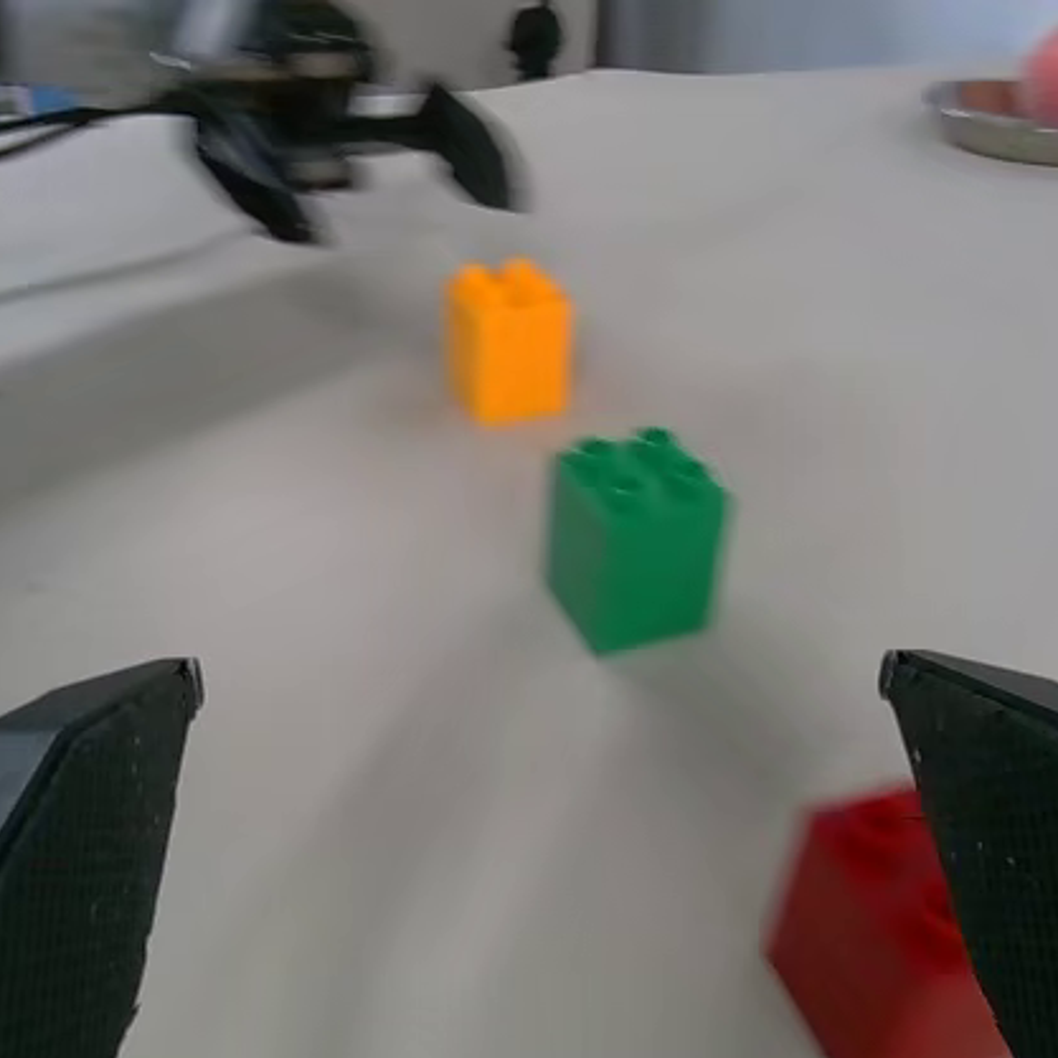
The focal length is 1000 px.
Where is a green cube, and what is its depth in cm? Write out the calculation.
Pixel: (635, 508)
Opposite edges: (631, 644), (642, 429)
Size in pixels = √((642 - 631)² + (644 - 429)²) = 215 px
Real size ≈ 5.1 cm
Distance from the camera = focal length × real size / size in pixels = 1000 × 5.1 / 215 = 23.7 cm
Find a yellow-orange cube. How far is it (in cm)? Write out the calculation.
Pixel: (506, 315)
Opposite edges: (508, 265), (508, 422)
Size in pixels = 422 - 265 = 157 px
Real size ≈ 4.9 cm
Distance from the camera = focal length × real size / size in pixels = 1000 × 4.9 / 157 = 31.2 cm
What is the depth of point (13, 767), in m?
0.071
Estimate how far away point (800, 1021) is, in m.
0.165
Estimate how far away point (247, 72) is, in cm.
32.8
